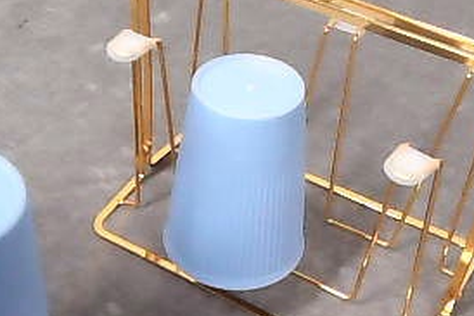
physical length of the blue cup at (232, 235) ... 12.6 cm.
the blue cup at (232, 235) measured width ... 6.8 cm.
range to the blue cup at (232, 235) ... 41.1 cm.
